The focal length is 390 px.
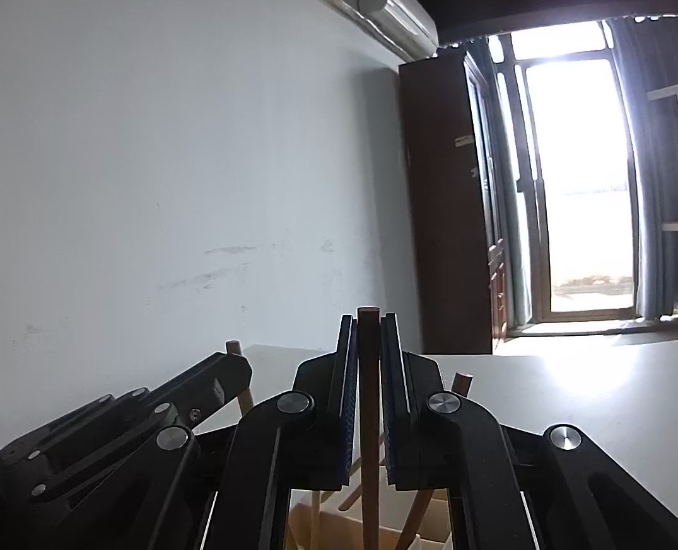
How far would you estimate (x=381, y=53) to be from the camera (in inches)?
79.75

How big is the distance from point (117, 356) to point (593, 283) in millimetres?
3248

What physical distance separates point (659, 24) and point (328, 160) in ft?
9.66

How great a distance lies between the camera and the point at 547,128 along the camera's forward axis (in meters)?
2.70

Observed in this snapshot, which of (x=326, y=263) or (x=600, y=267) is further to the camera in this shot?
(x=600, y=267)

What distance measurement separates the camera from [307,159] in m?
1.42

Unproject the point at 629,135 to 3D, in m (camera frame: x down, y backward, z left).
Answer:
(-1.027, -2.200, -2.202)

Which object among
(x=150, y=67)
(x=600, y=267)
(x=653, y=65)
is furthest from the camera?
(x=600, y=267)

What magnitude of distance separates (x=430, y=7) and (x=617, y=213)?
2.22 metres

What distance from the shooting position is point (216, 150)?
3.432ft

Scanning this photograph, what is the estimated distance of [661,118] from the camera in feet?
6.36

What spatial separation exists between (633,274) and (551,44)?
2.07m

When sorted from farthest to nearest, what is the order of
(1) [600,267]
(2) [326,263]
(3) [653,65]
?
(1) [600,267] → (3) [653,65] → (2) [326,263]

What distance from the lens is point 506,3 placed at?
217.2 centimetres

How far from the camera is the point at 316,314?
1.44 metres

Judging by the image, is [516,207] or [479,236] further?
[516,207]

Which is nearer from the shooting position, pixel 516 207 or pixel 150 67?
pixel 150 67

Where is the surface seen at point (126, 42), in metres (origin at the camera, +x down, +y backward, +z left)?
(-0.568, -0.749, 0.562)

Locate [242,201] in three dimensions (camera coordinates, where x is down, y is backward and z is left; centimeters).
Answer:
(-21.8, -113.9, 29.5)

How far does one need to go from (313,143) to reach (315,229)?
1.108 ft

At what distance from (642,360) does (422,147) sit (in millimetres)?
1848

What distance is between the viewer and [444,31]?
2562 millimetres

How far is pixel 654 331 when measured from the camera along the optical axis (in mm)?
2136
